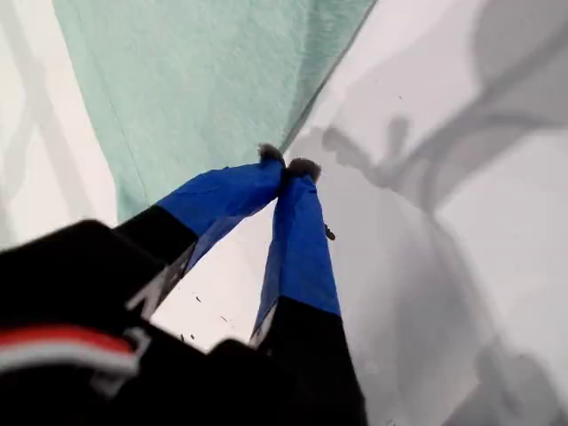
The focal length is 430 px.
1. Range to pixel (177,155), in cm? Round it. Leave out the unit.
32
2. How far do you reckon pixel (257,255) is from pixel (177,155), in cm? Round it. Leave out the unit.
11
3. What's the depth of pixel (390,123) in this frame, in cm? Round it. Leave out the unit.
21
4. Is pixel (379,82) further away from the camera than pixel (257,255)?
nope
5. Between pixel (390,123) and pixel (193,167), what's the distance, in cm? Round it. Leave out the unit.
15
